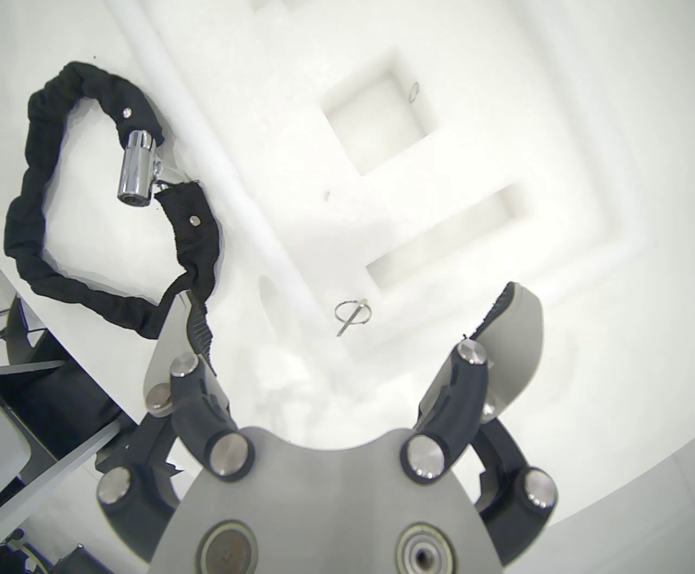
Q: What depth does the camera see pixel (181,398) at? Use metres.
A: Looks like 0.07 metres.
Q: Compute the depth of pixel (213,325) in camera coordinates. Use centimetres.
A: The depth is 23 centimetres.
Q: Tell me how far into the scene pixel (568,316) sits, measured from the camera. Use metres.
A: Around 0.19 metres.
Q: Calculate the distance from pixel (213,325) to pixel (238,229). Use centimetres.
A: My estimate is 9 centimetres.
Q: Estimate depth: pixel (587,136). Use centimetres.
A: The camera is 13 centimetres from pixel (587,136).
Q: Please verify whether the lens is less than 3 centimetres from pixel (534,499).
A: No
